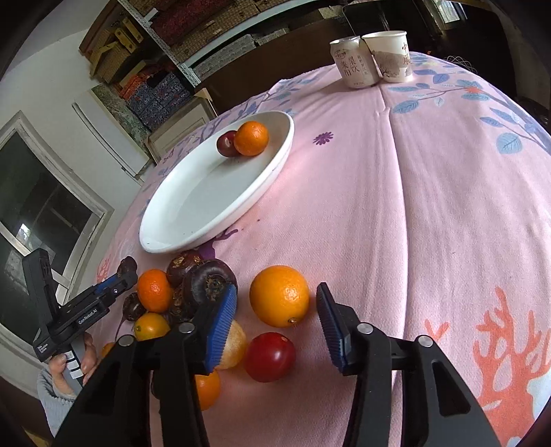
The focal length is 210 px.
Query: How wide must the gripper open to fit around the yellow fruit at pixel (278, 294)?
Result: 3.4 centimeters
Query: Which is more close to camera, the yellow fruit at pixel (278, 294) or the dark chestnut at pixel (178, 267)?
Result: the yellow fruit
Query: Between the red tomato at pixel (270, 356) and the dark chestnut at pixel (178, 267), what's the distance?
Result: 12.4 centimeters
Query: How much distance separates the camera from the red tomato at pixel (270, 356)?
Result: 9.6 centimeters
